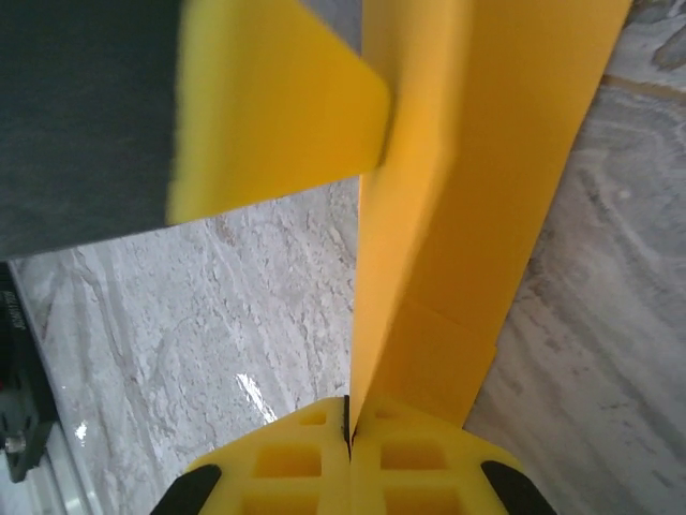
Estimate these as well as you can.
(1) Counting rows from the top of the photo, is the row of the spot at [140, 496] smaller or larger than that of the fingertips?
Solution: larger
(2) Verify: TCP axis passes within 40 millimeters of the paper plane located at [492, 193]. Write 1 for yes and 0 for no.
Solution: 0
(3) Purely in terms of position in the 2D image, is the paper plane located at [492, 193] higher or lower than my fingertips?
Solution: higher
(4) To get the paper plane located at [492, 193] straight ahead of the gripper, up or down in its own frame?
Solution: up
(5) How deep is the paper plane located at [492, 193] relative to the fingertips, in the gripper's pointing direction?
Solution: 0.010 meters
